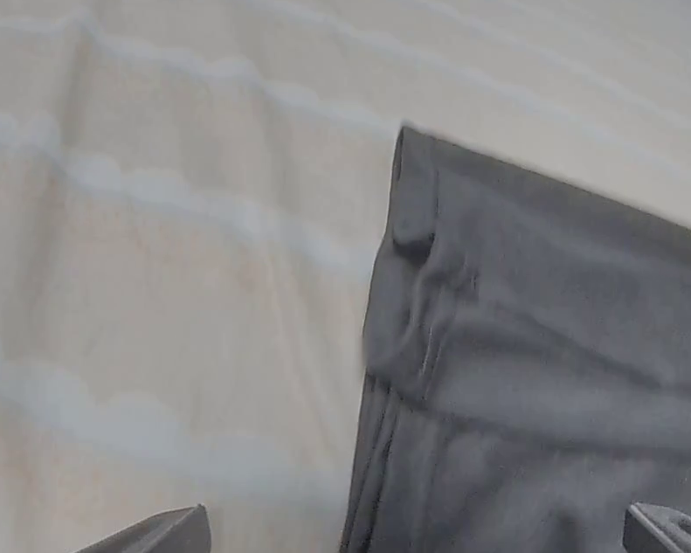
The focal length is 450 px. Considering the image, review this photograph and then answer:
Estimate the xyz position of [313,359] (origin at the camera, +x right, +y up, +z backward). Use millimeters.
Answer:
(-10, -24, -133)

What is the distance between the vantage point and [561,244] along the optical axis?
16.3 cm

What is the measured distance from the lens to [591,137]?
0.780 ft

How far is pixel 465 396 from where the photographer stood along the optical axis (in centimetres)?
12.7

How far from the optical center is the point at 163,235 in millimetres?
147

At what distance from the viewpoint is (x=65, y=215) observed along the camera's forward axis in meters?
0.141

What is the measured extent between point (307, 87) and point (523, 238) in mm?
122

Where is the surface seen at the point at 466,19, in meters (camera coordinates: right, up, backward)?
(0.081, 0.184, -0.290)

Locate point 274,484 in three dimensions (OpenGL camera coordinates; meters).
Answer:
(-0.019, -0.053, -0.109)

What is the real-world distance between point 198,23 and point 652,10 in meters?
0.627

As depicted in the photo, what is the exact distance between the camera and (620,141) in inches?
9.63

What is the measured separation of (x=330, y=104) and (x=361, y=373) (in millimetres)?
129

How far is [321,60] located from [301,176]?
0.086 metres

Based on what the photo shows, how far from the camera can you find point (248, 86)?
0.650 ft

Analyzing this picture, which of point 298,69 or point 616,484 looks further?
point 298,69

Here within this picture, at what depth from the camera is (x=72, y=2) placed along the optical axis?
0.691 feet

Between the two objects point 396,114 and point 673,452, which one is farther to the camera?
point 396,114

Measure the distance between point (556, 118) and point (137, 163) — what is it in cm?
22.1

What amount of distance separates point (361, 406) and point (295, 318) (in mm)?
34

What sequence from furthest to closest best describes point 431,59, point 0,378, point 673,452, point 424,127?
1. point 431,59
2. point 424,127
3. point 673,452
4. point 0,378

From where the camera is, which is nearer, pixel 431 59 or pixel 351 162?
pixel 351 162

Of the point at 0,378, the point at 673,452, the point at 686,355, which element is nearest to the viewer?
the point at 0,378

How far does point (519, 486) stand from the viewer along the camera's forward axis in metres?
0.113
